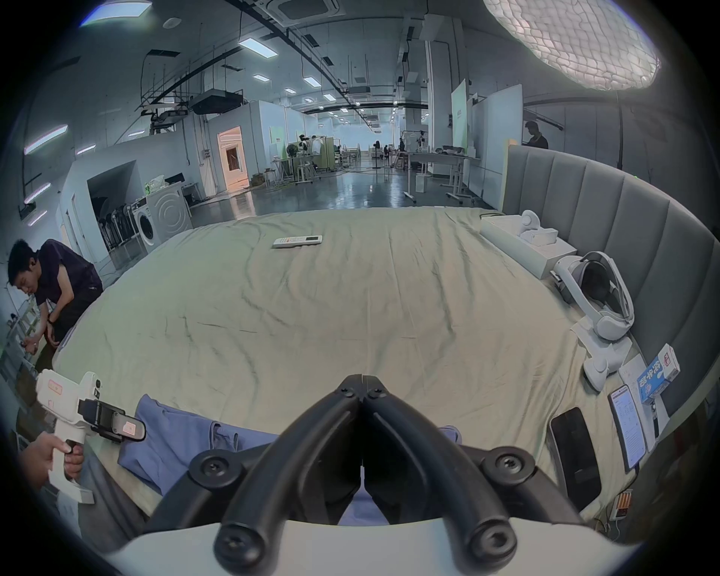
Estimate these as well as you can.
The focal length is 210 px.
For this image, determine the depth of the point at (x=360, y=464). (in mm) 78 mm.
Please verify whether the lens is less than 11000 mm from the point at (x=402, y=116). Yep.
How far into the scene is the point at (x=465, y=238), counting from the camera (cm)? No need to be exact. 62 cm.
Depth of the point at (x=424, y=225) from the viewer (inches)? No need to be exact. 29 in.
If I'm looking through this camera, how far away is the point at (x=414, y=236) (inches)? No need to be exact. 26 in.
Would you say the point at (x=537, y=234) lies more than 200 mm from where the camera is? Yep.
